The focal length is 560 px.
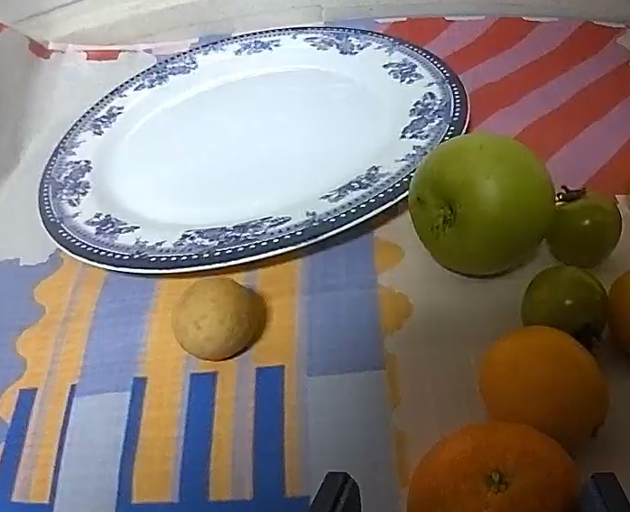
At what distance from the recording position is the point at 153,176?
26.3 centimetres

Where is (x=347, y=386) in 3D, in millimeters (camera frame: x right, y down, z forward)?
(10, 40, 169)

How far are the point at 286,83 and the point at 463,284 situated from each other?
0.18m

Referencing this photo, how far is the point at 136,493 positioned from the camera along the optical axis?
15.3cm

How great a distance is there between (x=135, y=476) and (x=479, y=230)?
132mm

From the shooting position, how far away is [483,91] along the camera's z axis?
287 mm

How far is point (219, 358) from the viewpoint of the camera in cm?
17.9

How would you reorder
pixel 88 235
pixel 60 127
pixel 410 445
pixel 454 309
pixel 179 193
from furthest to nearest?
pixel 60 127, pixel 179 193, pixel 88 235, pixel 454 309, pixel 410 445

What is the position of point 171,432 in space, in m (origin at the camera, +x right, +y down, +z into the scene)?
(-0.047, 0.053, 0.166)

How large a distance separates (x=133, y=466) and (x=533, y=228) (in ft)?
0.49

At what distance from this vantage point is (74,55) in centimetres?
35.1

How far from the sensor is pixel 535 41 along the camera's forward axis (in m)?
0.33

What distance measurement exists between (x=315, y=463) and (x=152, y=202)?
0.487 ft

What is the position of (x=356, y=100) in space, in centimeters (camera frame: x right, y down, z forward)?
(1.8, -8.2, 28.5)

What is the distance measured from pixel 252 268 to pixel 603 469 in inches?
5.54

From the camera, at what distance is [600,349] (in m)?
0.16

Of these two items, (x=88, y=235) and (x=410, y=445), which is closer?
(x=410, y=445)

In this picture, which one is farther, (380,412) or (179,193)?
(179,193)

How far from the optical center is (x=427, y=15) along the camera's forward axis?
13.72 inches

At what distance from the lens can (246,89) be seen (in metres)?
0.31

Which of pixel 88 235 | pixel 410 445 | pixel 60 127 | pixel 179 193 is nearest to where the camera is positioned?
pixel 410 445

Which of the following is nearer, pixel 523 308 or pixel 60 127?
pixel 523 308

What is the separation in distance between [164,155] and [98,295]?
8.9 centimetres
